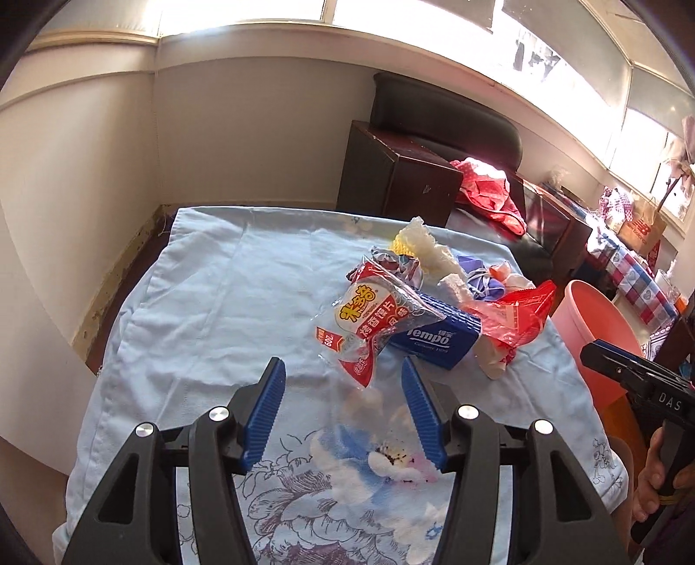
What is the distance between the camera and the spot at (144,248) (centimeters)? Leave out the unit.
98.8

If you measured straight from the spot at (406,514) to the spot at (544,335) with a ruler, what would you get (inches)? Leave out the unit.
11.0

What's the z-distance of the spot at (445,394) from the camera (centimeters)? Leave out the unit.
8.6

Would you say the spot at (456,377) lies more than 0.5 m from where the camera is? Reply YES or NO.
NO

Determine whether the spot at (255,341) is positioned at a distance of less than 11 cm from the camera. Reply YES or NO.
NO

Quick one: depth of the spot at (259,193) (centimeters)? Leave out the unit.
123.3

